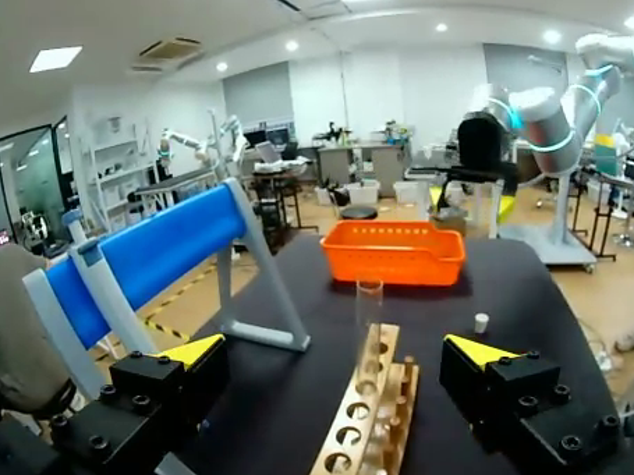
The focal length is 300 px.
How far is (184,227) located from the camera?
0.971 feet

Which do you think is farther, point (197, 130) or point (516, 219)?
point (197, 130)

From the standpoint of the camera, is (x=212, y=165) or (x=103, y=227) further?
(x=103, y=227)

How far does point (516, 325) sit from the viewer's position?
15.95 inches

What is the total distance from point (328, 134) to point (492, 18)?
3084 mm

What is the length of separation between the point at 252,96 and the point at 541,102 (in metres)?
6.200

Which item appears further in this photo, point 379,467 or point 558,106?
point 558,106

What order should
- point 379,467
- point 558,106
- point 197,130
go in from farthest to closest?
point 197,130 → point 558,106 → point 379,467

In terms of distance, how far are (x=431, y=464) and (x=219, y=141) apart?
3.296 metres

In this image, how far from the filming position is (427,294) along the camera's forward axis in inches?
21.33

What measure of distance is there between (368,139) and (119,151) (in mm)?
4094

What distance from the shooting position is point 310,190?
501.8 centimetres

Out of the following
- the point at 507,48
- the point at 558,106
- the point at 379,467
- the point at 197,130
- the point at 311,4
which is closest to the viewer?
the point at 379,467

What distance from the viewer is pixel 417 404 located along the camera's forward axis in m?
0.316

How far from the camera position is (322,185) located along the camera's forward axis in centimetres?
410.7

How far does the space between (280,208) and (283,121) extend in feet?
10.679

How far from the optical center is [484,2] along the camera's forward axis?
225.3 centimetres

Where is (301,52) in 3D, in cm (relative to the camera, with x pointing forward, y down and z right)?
(455.0, -330.7, -31.3)

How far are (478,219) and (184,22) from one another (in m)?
3.935

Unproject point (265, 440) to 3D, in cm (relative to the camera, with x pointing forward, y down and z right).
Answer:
(29.5, 24.7, -6.6)

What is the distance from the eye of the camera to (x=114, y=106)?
3.607m

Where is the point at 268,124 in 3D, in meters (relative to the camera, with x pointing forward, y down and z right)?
(5.802, -2.340, -1.033)

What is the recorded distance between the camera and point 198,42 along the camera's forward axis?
325.3 centimetres
